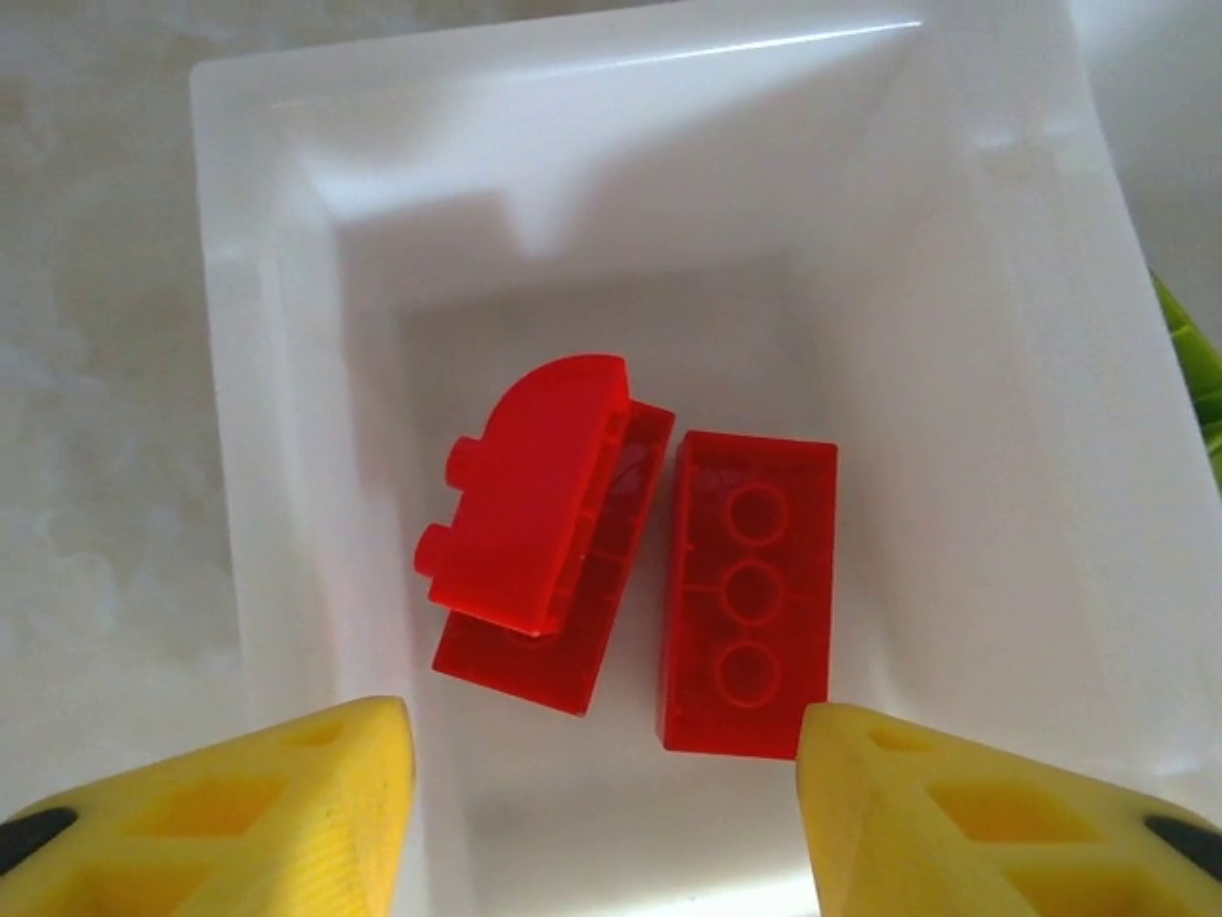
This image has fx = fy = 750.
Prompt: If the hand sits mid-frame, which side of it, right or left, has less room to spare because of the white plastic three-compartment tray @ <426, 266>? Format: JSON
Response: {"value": "left"}

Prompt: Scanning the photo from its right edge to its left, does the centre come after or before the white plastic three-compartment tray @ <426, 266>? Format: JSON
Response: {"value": "before"}

